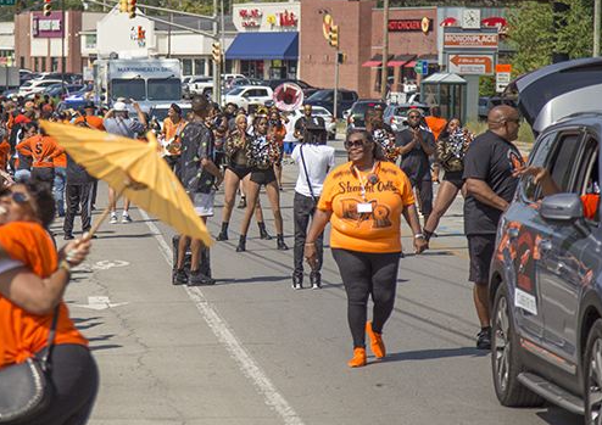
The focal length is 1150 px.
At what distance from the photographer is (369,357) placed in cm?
994

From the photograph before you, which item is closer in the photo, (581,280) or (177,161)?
(581,280)

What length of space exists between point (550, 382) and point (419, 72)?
60.3 meters

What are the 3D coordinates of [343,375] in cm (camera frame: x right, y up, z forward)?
(33, -129, 919)

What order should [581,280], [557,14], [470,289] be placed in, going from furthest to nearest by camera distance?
[557,14]
[470,289]
[581,280]

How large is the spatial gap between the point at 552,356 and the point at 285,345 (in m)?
3.52

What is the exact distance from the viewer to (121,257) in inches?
660

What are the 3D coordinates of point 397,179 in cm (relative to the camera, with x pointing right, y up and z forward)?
(79, 27, 946)

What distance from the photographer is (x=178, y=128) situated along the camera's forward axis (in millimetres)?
17380

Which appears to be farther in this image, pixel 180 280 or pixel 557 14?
pixel 557 14

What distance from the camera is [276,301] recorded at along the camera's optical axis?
12.8m

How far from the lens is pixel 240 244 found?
1726 centimetres

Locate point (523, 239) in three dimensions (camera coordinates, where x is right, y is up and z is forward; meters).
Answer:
(1.55, -0.19, 8.09)

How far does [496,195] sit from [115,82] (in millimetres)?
28596

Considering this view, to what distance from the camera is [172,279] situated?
14.3m

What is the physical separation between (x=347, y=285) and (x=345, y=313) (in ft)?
8.93

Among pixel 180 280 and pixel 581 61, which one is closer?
pixel 581 61

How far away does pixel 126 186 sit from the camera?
490 centimetres

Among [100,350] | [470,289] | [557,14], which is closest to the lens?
[100,350]

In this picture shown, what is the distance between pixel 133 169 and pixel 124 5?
129ft

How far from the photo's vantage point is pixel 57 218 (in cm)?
2231

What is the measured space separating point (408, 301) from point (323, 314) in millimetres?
1210

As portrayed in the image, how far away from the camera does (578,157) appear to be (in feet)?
25.3
